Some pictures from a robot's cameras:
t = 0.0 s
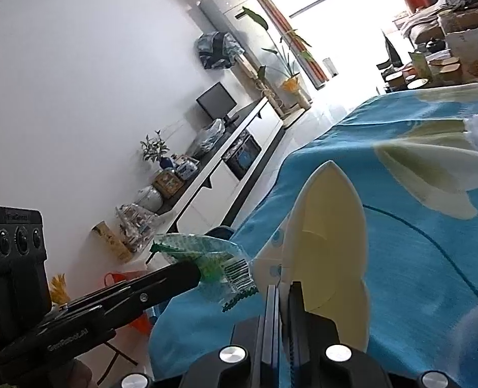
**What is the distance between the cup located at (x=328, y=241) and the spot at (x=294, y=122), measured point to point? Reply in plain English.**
3.07 meters

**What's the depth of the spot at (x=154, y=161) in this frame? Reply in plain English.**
2.22 meters or so.

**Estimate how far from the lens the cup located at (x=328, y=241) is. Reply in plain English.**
Somewhere near 0.12 meters.

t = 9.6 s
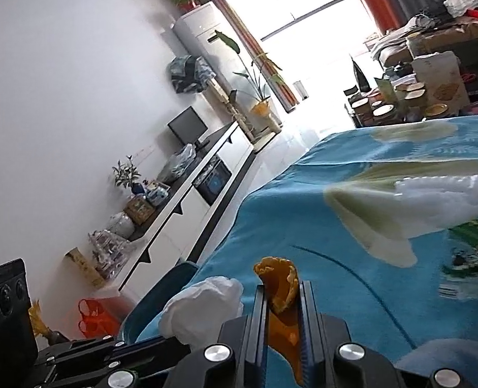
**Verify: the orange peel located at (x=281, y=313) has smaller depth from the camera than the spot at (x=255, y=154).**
Yep.

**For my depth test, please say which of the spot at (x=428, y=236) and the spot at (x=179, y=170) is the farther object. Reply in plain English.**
That would be the spot at (x=179, y=170).

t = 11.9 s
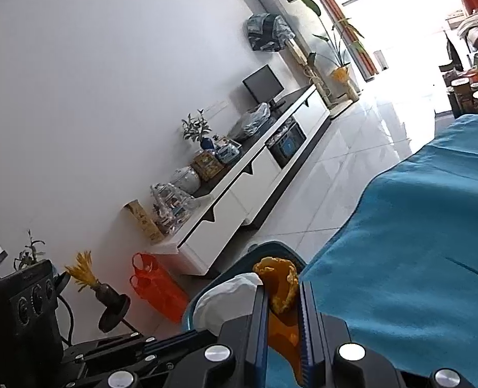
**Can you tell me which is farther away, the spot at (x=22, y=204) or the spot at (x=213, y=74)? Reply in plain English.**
The spot at (x=213, y=74), by depth.

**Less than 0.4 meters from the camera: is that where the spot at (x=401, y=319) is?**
Yep.

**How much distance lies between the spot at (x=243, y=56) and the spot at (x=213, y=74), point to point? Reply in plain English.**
It's about 0.47 meters.

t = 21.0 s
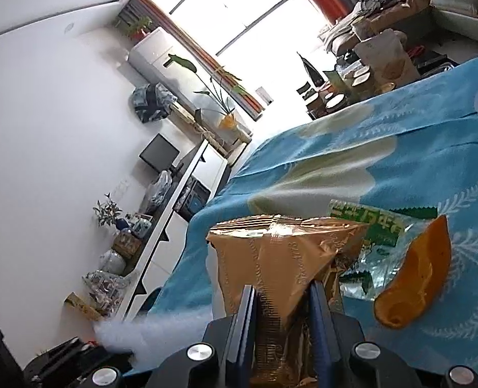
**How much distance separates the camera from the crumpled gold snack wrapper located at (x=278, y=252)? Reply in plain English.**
Maybe 0.14 meters.

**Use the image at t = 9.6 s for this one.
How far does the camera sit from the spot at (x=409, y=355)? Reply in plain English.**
I'd say 0.14 meters.

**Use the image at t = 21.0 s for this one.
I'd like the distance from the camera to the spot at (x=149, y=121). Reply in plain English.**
Looks like 3.09 meters.

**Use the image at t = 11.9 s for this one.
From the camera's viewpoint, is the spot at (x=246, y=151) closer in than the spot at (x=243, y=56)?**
Yep.

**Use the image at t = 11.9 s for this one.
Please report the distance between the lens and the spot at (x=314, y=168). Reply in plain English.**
Roughly 2.24 meters.

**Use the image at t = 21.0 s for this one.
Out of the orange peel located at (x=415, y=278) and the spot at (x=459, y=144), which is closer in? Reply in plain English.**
That's the orange peel located at (x=415, y=278).

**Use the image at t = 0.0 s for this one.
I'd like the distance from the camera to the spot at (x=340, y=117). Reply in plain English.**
Approximately 2.49 meters.

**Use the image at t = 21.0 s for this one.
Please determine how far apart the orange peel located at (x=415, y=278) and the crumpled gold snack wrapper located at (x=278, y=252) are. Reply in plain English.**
0.07 meters or so.

